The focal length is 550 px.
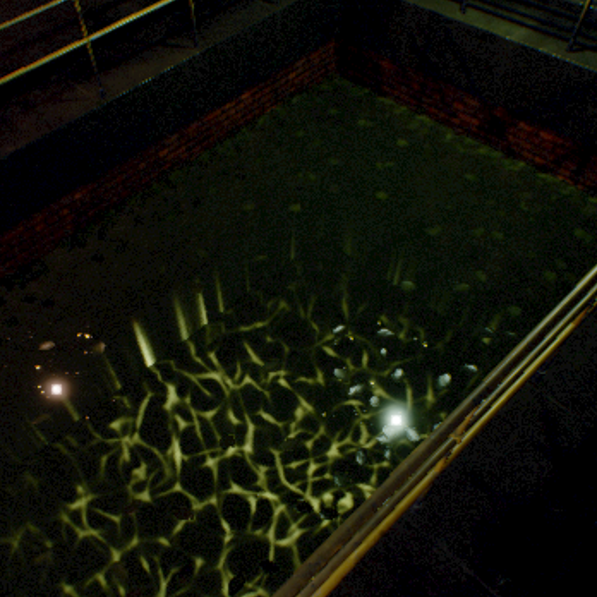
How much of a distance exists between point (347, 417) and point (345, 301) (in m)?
2.23

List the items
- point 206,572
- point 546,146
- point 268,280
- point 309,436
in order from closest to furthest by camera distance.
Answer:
point 546,146 → point 206,572 → point 309,436 → point 268,280

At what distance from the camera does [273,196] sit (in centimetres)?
892

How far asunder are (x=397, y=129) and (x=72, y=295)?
492cm

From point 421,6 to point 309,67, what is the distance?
1622 millimetres

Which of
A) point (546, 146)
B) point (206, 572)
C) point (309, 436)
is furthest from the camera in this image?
point (309, 436)

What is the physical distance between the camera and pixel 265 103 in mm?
7715

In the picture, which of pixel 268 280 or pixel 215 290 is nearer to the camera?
pixel 215 290

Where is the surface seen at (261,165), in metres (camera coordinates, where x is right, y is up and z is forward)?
(-0.57, 1.85, 8.31)

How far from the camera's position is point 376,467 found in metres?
8.26

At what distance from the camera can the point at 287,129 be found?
27.4ft

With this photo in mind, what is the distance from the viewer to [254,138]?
790 centimetres

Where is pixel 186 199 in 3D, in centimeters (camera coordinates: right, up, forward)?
(-152, 126, 747)

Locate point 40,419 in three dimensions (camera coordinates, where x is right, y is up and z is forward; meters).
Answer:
(-2.36, -1.10, 4.70)

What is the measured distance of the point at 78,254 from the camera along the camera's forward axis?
651 centimetres

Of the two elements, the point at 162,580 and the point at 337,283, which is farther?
the point at 337,283

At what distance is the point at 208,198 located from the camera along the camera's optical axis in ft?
25.5

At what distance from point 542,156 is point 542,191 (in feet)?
1.37

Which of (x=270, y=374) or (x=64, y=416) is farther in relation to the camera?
(x=270, y=374)

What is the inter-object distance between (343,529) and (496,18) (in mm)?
6582

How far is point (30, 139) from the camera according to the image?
5394 mm

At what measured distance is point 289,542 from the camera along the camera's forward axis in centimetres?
753

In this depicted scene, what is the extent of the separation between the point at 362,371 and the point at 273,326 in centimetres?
176
